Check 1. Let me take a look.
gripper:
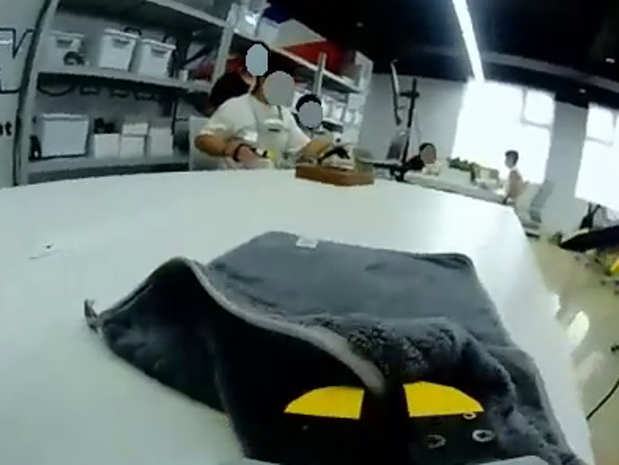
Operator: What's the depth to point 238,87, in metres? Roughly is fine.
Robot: 2.1 m
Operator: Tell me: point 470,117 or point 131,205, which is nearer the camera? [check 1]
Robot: point 131,205
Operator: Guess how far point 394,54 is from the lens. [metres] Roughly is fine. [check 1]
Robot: 5.1 m
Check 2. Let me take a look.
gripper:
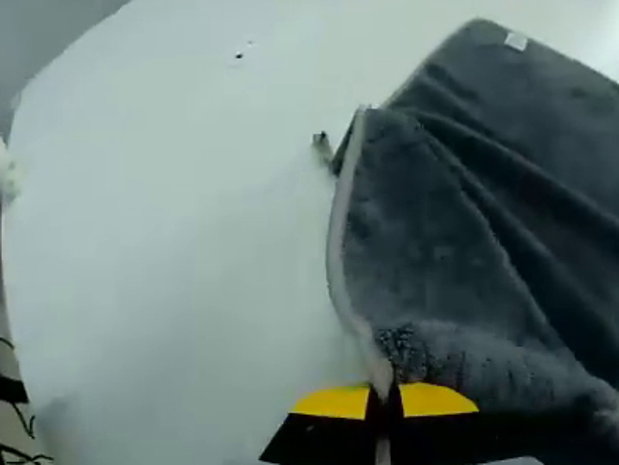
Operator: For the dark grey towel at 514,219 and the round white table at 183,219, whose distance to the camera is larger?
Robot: the round white table
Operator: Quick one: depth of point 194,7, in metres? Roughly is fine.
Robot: 0.5 m
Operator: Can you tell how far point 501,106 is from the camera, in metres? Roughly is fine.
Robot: 0.3 m
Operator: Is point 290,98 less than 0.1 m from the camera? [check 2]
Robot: no
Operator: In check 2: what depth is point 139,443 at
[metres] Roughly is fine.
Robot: 0.2 m
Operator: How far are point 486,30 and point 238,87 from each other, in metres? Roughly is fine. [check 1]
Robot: 3.6 m
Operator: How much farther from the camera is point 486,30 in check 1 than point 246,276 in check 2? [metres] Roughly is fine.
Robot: 3.2 m
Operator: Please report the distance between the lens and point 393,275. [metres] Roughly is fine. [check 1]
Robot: 0.4 m
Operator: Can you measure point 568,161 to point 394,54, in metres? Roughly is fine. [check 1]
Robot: 3.6 m
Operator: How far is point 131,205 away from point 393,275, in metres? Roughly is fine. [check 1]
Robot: 0.5 m
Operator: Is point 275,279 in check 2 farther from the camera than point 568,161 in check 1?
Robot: no
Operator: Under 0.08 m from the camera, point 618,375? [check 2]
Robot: no
